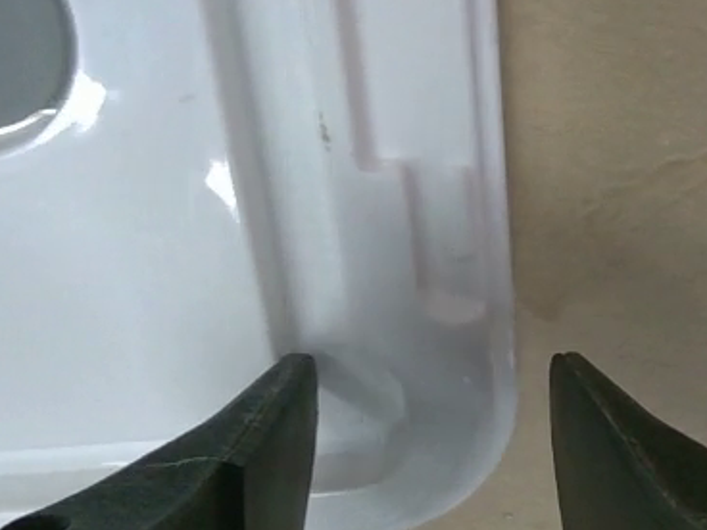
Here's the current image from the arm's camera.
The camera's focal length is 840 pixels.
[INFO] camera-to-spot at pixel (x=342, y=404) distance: 0.17 m.
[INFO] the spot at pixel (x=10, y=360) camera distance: 0.17 m.
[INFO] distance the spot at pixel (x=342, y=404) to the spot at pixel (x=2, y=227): 0.07 m.
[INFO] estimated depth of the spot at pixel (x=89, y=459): 0.18 m.
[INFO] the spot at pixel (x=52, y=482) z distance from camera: 0.18 m.
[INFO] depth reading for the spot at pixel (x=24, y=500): 0.18 m.
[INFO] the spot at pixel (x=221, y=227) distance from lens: 0.15 m.
